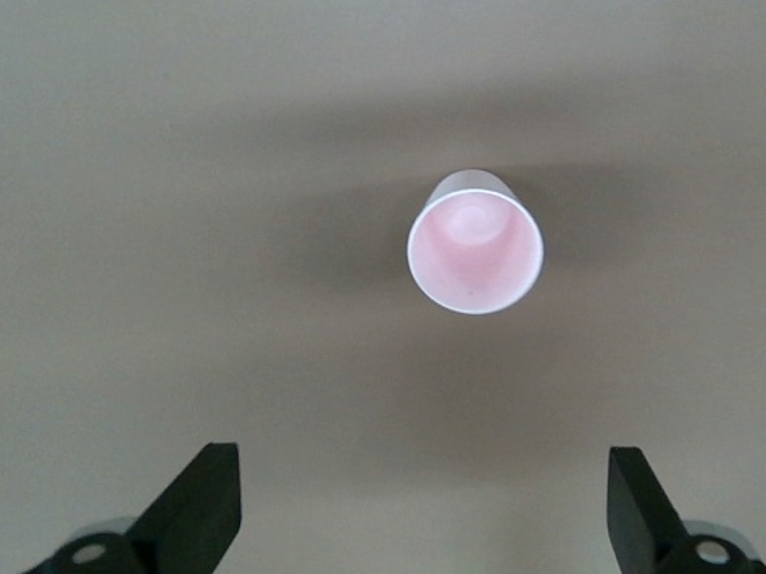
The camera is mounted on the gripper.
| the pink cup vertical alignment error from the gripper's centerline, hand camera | 3 cm up |
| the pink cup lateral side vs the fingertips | right |
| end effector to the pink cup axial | 27 cm |
